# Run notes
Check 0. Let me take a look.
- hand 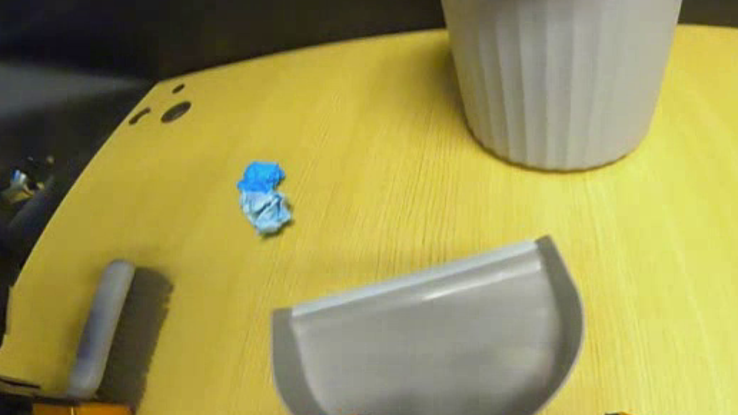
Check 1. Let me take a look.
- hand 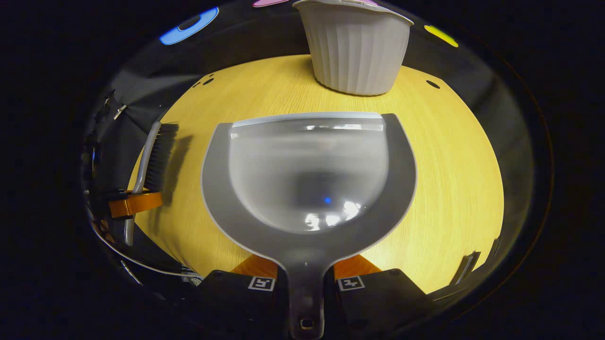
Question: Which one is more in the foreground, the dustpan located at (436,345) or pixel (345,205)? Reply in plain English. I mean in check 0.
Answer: Between pixel (345,205) and the dustpan located at (436,345), the nearer to the camera turns out to be the dustpan located at (436,345).

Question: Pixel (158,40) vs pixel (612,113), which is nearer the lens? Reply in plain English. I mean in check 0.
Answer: In the comparison between pixel (158,40) and pixel (612,113), the closer to the camera is pixel (612,113).

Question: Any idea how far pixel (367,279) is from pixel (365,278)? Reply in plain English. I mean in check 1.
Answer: The 3D distance between pixel (367,279) and pixel (365,278) comes to 0.2 cm.

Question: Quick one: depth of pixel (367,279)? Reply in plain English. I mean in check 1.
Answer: Judging by eye, pixel (367,279) is 6.0 cm from the camera.

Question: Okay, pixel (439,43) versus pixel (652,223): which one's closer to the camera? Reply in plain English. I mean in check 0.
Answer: Between pixel (439,43) and pixel (652,223), the lens is nearest to pixel (652,223).

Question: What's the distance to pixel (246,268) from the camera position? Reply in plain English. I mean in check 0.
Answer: Judging by eye, pixel (246,268) is 38.5 cm from the camera.

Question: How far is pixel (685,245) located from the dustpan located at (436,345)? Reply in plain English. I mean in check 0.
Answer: Pixel (685,245) and the dustpan located at (436,345) are 20.3 cm apart.

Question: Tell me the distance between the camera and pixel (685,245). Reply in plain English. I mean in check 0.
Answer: The range from the camera to pixel (685,245) is 27.7 cm.

